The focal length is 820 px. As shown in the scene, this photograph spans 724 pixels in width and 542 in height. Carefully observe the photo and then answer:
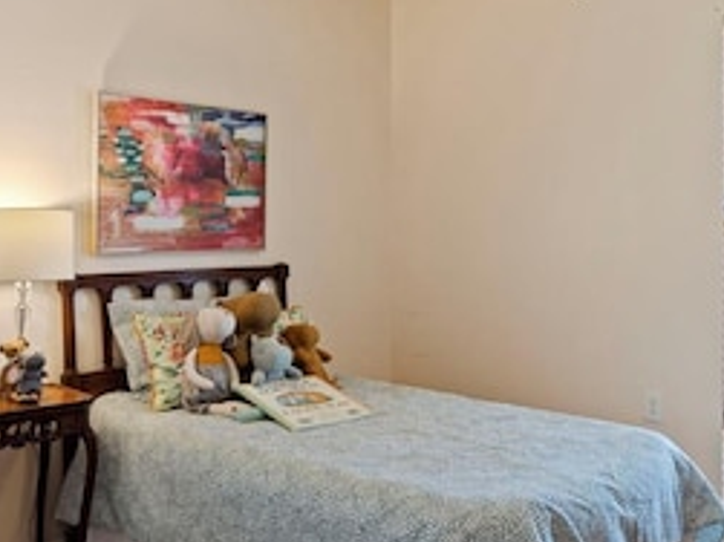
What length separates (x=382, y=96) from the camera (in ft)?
15.4

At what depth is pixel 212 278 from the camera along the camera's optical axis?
3.94m

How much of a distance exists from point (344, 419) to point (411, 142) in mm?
2128

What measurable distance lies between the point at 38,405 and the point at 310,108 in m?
2.07

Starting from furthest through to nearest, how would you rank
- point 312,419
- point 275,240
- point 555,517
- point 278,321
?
1. point 275,240
2. point 278,321
3. point 312,419
4. point 555,517

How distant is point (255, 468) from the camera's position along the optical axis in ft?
8.47

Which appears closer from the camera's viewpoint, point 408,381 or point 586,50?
point 586,50

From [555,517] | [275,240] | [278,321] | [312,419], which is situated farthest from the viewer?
[275,240]

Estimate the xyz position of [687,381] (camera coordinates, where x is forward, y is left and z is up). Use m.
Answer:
(3.47, -1.43, -0.48)

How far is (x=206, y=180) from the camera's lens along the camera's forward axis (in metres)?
3.89

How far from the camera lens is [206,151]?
12.7ft

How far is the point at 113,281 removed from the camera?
361cm

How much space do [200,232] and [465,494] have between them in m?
2.16

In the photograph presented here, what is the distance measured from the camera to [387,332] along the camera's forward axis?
4.78m

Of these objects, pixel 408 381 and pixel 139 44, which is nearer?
pixel 139 44

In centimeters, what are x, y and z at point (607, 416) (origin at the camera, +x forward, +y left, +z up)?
(376, -115, -68)

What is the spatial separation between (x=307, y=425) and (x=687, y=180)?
1.93 m

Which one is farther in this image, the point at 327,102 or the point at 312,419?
the point at 327,102

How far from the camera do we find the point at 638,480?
237 centimetres

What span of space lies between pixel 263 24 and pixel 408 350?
1.94m

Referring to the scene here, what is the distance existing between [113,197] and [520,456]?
6.81 ft

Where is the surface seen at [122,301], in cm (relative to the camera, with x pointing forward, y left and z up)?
(356, 98, -12)

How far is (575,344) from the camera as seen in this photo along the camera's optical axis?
3.90 metres
